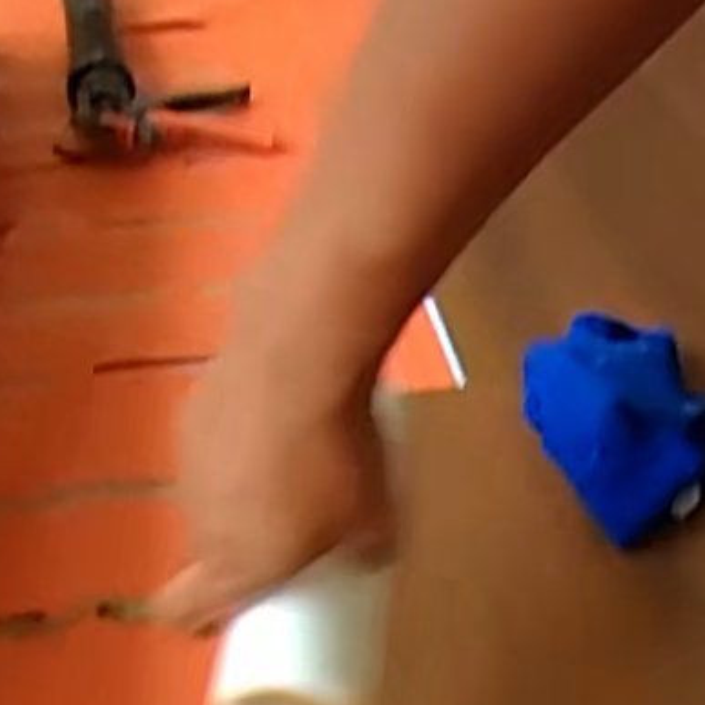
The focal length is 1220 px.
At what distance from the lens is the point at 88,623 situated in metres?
0.669

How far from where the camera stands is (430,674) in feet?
2.084

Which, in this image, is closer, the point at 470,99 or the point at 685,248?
the point at 470,99

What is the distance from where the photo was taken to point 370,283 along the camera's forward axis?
0.399 m

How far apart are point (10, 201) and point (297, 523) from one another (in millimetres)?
700

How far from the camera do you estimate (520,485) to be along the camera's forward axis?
82.4cm

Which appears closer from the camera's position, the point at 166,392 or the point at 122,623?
the point at 122,623

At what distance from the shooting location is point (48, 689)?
0.651 m

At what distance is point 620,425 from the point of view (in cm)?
71.3

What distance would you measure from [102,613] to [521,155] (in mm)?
400

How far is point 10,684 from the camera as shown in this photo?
0.647 m

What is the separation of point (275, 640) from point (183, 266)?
0.582m

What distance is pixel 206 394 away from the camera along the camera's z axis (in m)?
0.476

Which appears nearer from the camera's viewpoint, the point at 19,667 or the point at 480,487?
the point at 19,667

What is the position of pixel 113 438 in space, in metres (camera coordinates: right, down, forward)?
(-0.165, 0.059, 0.843)

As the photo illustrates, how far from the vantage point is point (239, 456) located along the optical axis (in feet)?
1.437

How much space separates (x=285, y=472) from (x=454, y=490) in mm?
396

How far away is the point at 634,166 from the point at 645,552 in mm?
398

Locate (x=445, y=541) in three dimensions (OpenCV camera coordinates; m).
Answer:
(0.061, 0.125, 0.802)

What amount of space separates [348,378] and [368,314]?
0.025 m

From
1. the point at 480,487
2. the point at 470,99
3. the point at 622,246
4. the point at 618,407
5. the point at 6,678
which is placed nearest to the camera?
the point at 470,99

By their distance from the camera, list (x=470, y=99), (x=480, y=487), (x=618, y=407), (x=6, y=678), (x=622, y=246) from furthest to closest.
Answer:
(x=622, y=246)
(x=480, y=487)
(x=618, y=407)
(x=6, y=678)
(x=470, y=99)

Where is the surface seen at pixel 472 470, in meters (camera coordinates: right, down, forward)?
(0.081, 0.080, 0.821)
